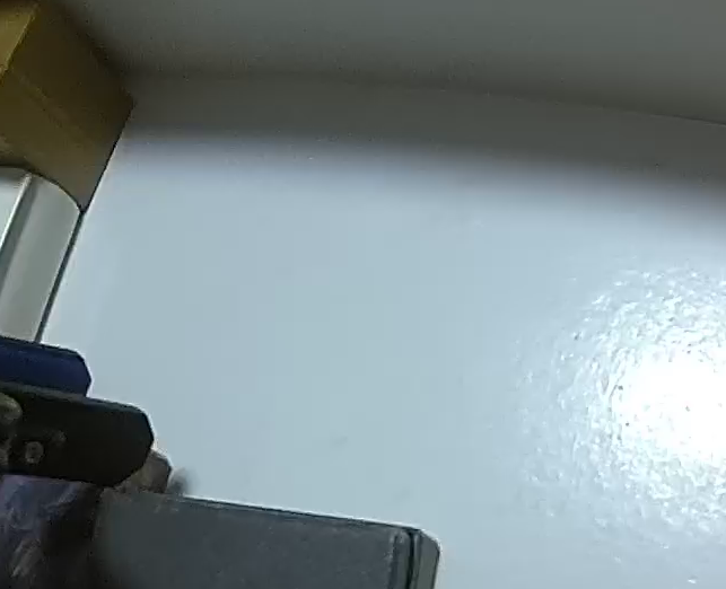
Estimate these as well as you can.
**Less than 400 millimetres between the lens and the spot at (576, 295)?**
Yep.

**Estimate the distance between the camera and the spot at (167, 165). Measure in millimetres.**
254

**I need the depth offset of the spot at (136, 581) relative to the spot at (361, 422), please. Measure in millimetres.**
-40

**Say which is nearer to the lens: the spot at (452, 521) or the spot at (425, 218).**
spot at (452, 521)

